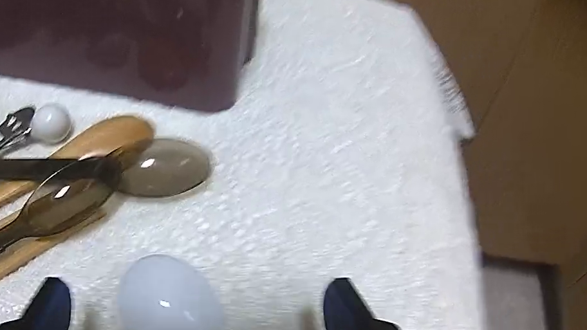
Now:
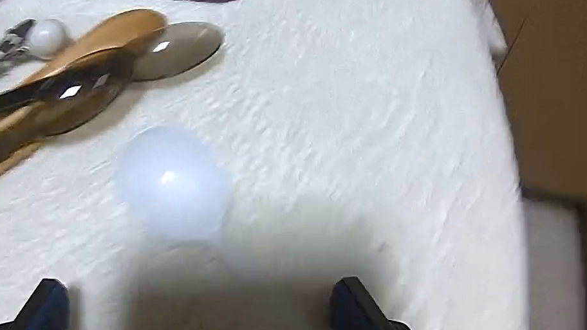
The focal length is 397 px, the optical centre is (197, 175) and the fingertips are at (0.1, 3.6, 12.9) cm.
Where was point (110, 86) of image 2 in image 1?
[101, 195]
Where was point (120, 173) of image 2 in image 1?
[116, 294]
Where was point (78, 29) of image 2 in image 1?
[75, 121]
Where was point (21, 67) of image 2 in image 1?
[22, 152]
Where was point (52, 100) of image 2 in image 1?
[47, 200]
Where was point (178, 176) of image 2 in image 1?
[172, 305]
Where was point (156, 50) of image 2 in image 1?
[144, 165]
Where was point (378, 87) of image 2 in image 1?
[356, 205]
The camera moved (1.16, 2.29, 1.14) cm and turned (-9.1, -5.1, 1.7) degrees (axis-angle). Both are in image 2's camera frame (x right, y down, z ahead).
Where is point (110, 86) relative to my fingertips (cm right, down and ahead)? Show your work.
Match in image 1: (101, 195)
Lens distortion: too large to triangulate
Depth ≈ 16.3 cm
Right of the camera ≈ -3.7 cm
Down from the camera ≈ -3.8 cm
Offset = (right, down, depth) − fingertips = (-3.7, -3.8, 16.3) − (0.1, 3.6, 12.9) = (-3.8, -7.4, 3.4) cm
Between the fingers? no
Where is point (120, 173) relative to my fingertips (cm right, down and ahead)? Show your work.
Match in image 1: (116, 294)
Lens distortion: too large to triangulate
Depth ≈ 14.8 cm
Right of the camera = (x − centre x) × depth ÷ focal length = (120 − 197) × 14.8 ÷ 397 = -2.9 cm
Down from the camera = (y − centre y) × depth ÷ focal length = (173 − 175) × 14.8 ÷ 397 = -0.1 cm
Offset = (right, down, depth) − fingertips = (-2.9, -0.1, 14.8) − (0.1, 3.6, 12.9) = (-3.0, -3.7, 1.9) cm
Between the fingers? no
